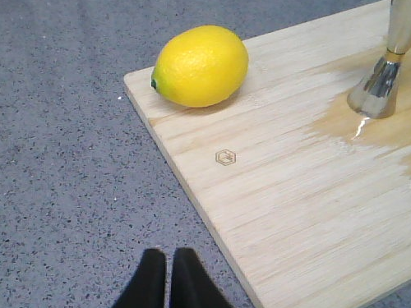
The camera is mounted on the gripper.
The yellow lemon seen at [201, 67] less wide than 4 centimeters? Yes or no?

no

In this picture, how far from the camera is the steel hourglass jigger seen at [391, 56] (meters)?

0.328 meters

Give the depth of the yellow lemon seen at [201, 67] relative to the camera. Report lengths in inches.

12.5 inches

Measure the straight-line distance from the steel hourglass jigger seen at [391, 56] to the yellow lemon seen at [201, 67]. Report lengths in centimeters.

15.3 centimeters

